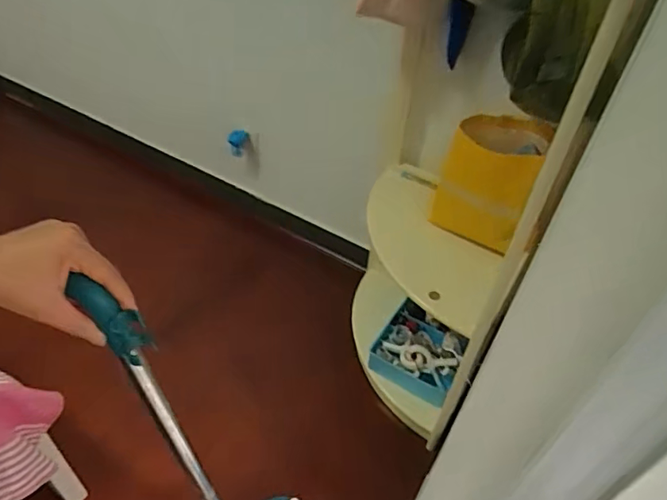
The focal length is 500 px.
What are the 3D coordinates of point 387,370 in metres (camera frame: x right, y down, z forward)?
(0.138, 0.306, 1.280)

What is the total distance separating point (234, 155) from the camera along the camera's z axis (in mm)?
1619

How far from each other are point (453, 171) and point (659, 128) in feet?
1.684

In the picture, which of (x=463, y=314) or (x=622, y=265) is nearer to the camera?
(x=622, y=265)

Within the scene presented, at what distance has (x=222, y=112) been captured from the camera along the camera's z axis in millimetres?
1503

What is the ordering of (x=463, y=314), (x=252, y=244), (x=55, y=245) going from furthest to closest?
(x=252, y=244) → (x=463, y=314) → (x=55, y=245)

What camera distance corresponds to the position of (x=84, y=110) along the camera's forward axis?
6.375 feet

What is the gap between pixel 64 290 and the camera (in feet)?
1.264

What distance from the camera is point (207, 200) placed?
1853mm

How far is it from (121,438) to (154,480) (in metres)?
0.119

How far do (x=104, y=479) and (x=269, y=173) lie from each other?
3.850 feet

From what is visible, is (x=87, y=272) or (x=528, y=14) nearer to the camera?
(x=87, y=272)

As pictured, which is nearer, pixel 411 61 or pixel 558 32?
pixel 558 32

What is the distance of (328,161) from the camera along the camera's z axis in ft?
6.177

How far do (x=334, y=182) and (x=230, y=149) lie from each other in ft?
1.616

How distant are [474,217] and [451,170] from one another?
0.112 m

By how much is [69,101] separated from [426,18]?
1.519 metres

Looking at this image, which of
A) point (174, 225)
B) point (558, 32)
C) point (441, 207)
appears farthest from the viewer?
point (174, 225)

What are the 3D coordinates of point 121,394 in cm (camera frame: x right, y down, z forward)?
(-48.3, 32.9, 114.4)

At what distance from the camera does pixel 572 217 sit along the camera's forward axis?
65.2cm

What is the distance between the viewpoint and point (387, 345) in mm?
1294

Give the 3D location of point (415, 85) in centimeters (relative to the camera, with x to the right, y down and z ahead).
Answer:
(22.5, -45.1, 137.9)

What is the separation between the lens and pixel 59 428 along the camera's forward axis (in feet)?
3.666
